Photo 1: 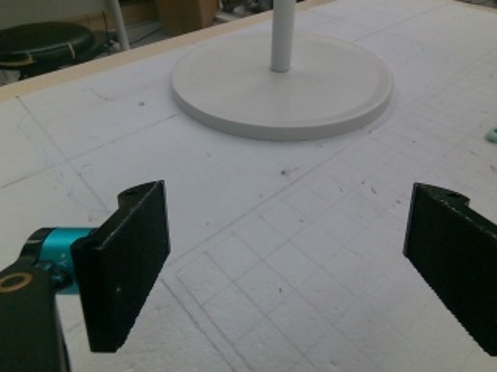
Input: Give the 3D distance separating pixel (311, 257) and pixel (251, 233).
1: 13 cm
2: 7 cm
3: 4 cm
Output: 3
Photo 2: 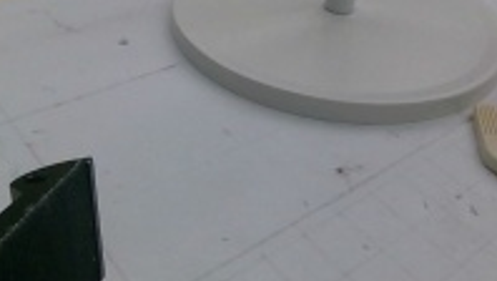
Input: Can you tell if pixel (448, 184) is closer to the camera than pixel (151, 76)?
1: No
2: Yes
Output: 2
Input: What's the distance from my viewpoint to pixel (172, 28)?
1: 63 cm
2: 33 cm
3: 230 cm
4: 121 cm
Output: 2
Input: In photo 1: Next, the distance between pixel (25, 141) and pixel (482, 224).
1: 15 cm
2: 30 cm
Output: 2
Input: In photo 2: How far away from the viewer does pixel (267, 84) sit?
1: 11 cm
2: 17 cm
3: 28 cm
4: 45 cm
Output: 3
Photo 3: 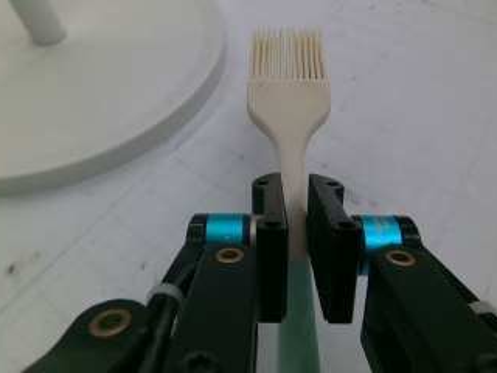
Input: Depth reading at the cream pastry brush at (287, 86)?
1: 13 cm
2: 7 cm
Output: 1
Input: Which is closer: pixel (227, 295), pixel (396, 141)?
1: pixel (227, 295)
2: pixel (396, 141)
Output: 1
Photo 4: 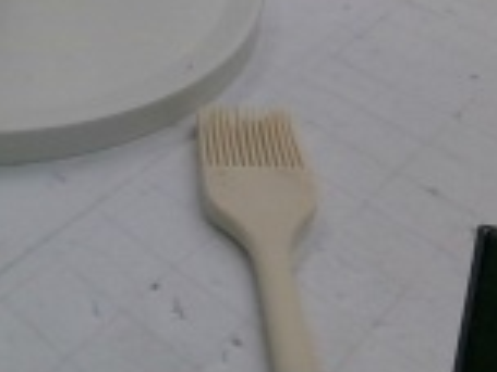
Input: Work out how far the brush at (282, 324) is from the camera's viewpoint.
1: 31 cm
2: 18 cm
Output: 2
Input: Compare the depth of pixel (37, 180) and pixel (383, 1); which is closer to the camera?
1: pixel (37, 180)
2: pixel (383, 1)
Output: 1
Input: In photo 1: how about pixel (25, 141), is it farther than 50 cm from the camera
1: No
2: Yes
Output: 1
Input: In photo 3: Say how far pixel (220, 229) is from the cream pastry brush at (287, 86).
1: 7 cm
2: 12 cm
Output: 1
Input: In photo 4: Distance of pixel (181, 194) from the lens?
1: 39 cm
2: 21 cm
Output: 2
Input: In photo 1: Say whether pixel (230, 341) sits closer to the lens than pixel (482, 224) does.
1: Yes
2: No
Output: 2
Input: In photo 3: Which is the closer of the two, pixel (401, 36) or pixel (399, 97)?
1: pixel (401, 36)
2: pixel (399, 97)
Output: 2
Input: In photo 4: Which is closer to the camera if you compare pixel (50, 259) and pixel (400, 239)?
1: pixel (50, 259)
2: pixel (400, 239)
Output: 1
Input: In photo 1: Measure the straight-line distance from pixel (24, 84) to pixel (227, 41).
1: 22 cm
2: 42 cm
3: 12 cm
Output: 1
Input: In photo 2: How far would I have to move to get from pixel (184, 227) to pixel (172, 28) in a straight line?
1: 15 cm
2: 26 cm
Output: 1
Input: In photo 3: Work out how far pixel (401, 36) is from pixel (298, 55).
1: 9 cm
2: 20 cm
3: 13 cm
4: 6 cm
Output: 3
